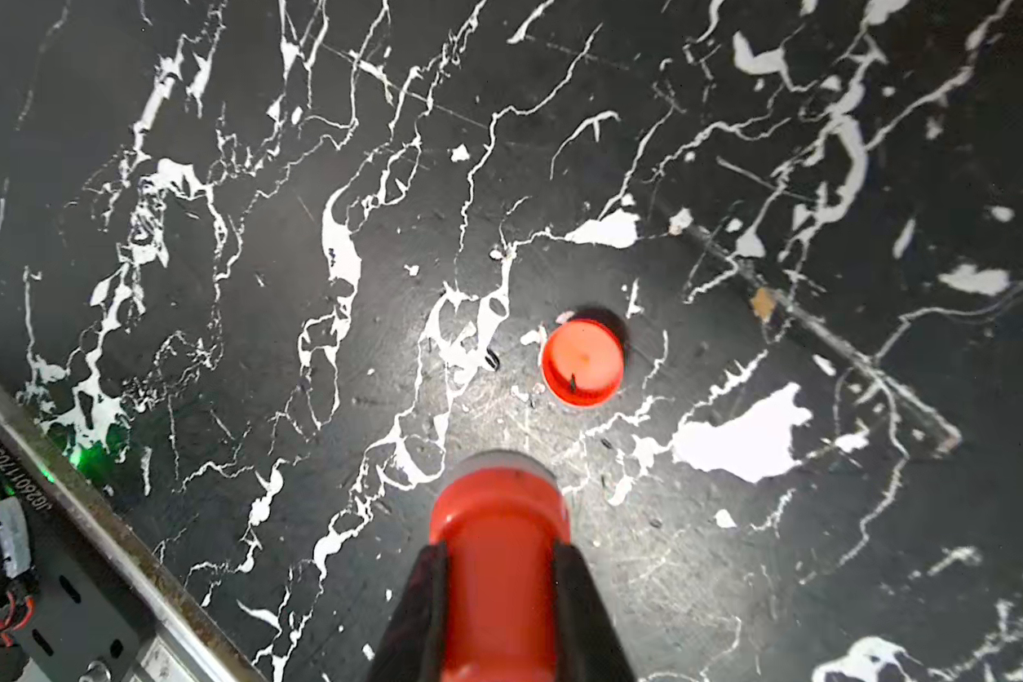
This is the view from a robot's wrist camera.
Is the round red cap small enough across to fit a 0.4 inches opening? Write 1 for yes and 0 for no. 0
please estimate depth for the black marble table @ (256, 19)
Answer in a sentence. The z-distance from the camera to the black marble table is 7.9 inches.
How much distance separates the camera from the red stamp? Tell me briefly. The red stamp is at a depth of 3.0 inches.
